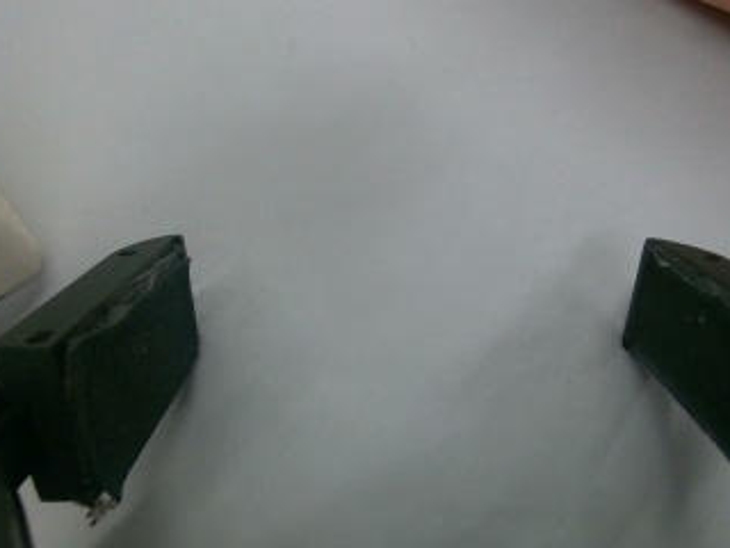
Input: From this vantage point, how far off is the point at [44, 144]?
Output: 11.9 cm
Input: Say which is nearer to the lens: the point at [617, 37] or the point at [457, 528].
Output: the point at [457, 528]
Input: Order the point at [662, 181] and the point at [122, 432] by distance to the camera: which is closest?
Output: the point at [122, 432]
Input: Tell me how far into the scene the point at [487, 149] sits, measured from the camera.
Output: 11.9 cm
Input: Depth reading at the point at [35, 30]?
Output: 13.5 cm
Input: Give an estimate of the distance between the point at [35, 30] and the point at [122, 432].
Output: 12.4 cm
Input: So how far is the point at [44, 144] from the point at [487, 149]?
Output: 10.6 cm
